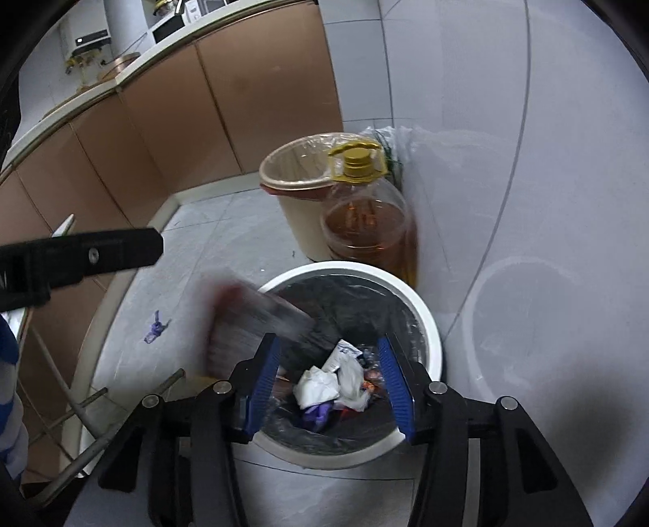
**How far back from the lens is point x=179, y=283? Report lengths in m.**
0.752 m

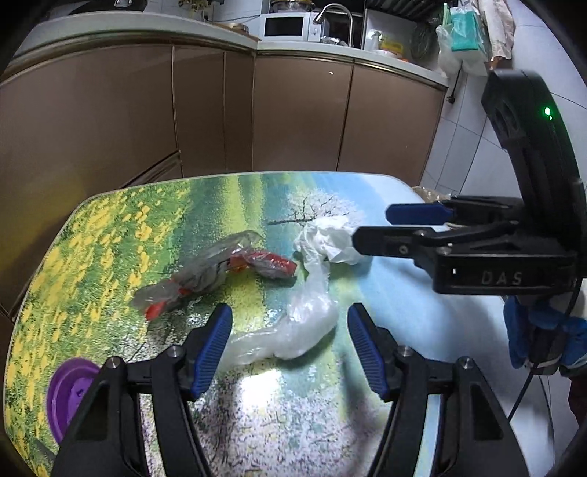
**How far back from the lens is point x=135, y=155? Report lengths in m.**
0.375 m

